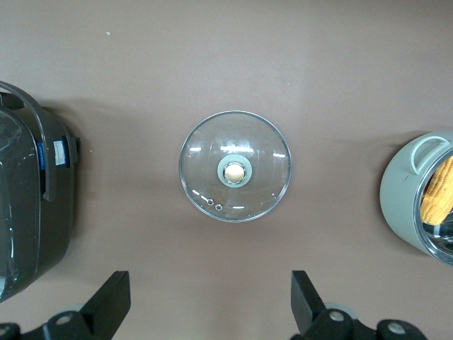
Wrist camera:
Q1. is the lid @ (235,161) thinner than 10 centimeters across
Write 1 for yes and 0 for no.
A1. 0

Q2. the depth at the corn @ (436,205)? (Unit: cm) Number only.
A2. 50.2

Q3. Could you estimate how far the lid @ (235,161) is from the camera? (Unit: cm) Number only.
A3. 55.2

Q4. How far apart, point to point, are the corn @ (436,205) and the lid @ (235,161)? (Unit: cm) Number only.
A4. 38.3

